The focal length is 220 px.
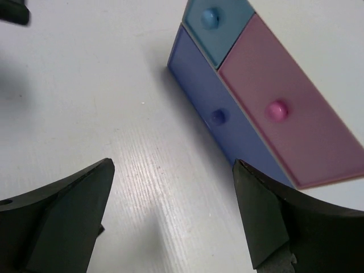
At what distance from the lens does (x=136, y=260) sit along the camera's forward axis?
0.745ft

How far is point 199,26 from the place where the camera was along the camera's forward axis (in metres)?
0.238

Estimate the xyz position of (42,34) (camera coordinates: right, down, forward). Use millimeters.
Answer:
(-187, -141, 294)

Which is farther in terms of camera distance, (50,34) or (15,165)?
(50,34)

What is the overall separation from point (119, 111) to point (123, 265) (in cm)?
17.5

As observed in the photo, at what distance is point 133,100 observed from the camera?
0.296 m

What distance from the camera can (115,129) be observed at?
10.77 inches

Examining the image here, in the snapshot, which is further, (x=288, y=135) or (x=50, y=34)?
(x=50, y=34)

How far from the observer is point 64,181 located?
0.101m

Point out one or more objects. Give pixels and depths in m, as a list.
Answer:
- blue drawer [218,116]: 0.271 m
- pink drawer [284,119]: 0.200 m

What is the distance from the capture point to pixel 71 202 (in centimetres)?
9.5

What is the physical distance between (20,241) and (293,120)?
0.198 metres

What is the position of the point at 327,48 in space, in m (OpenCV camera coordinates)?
(0.124, -0.078, 0.187)

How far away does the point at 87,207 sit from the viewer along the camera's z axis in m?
0.110

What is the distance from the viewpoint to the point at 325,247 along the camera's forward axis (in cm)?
5.7

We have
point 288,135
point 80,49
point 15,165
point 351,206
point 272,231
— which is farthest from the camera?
point 351,206

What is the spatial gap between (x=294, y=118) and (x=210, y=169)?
130mm

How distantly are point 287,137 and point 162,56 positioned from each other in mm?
223
